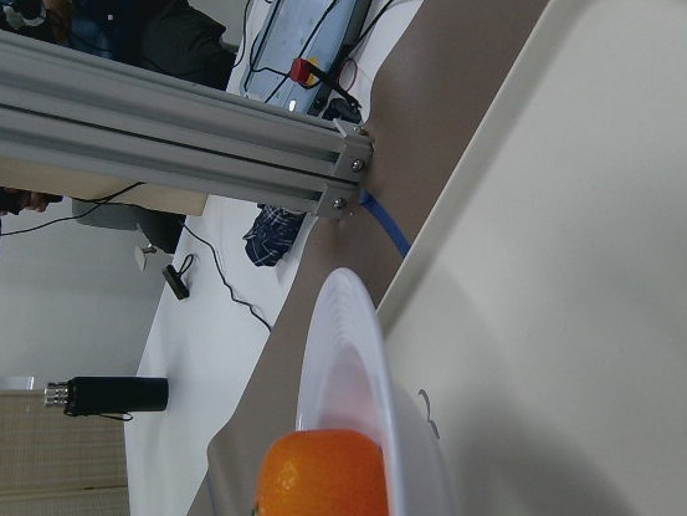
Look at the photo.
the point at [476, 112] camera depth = 32.0 cm
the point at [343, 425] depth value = 24.1 cm
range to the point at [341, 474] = 18.0 cm
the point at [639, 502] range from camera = 21.3 cm
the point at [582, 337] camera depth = 24.4 cm
